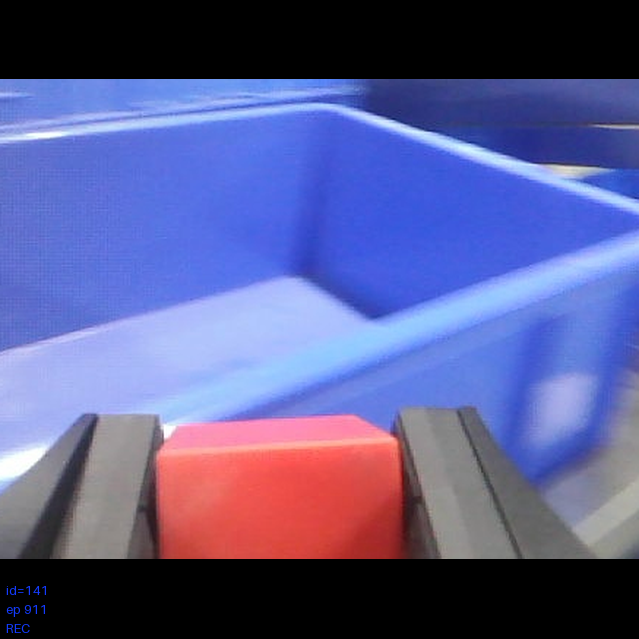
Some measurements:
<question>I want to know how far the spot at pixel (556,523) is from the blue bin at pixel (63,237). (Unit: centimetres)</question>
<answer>About 51.3 cm</answer>
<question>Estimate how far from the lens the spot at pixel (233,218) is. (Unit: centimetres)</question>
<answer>About 63.9 cm</answer>
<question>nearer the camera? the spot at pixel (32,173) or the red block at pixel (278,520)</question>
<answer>The red block at pixel (278,520)</answer>
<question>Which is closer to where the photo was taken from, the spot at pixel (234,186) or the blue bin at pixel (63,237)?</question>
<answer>The blue bin at pixel (63,237)</answer>
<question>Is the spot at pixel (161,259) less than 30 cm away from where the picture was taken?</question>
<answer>No</answer>
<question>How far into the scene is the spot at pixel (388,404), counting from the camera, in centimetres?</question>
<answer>About 32.8 cm</answer>
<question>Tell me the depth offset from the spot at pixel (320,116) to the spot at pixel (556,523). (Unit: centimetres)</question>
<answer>About -56.7 cm</answer>
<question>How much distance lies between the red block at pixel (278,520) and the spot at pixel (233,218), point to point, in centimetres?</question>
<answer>About 55.7 cm</answer>
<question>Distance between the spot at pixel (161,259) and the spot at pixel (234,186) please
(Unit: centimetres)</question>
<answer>About 9.1 cm</answer>
